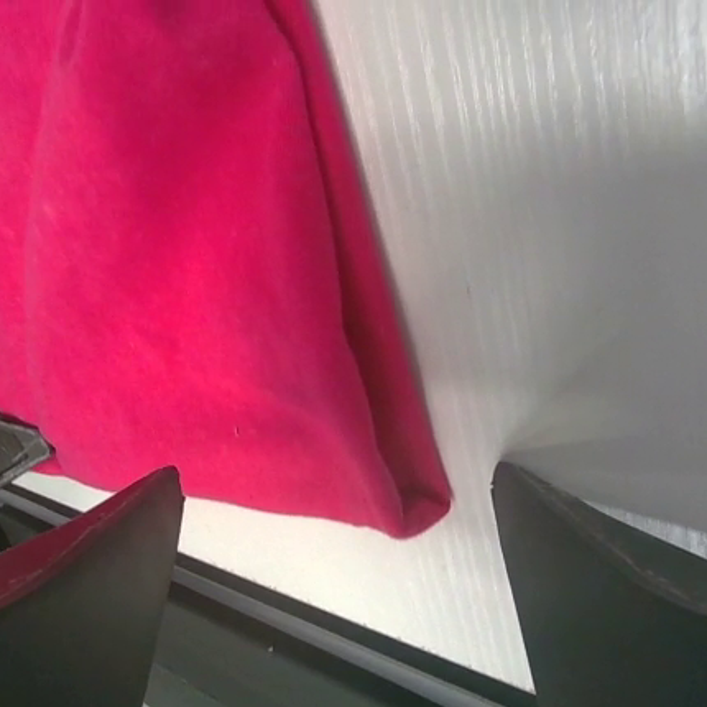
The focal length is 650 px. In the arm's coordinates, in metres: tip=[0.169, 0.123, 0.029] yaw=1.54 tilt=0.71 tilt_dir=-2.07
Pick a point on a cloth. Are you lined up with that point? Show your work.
Cloth: pixel (117, 181)
Going straight down, the gripper lands at: (394, 430)
Offset right in the image ≈ -0.072 m
Offset up in the image ≈ 0.055 m
Image right, in the arm's axes = (cos(yaw), sin(yaw)) = (cos(1.54), sin(1.54)) = (0.031, 1.000)
Image up, in the arm's axes = (-sin(yaw), cos(yaw)) = (-1.000, 0.031)
Move = offset right * image right + offset up * image up = -0.072 * (0.031, 1.000) + 0.055 * (-1.000, 0.031) = (-0.057, -0.070) m
New position = tip + move = (0.169, 0.123) + (-0.057, -0.070) = (0.112, 0.053) m
Distance to move = sqrt((-0.057)^2 + (-0.070)^2) = 0.090 m
Lined up (within 0.02 m)? 0.090 >= 0.02, so no
